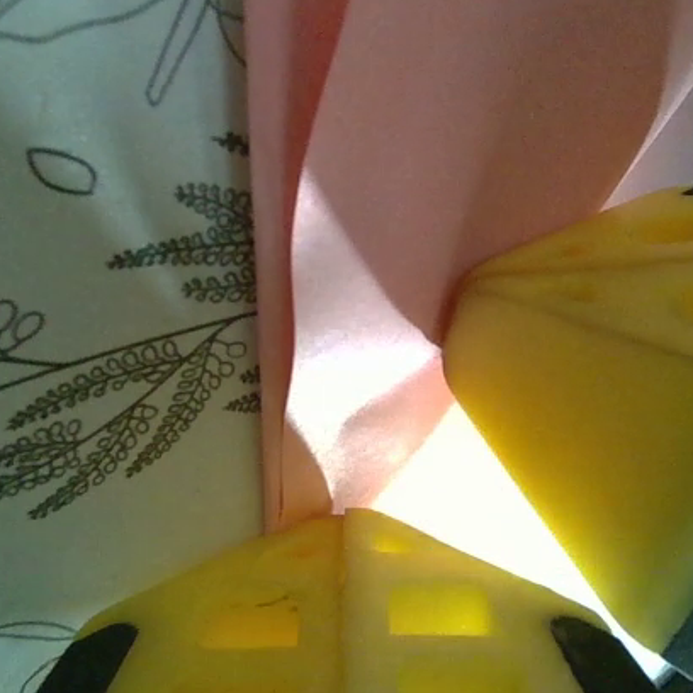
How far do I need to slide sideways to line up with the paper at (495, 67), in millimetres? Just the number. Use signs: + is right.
16
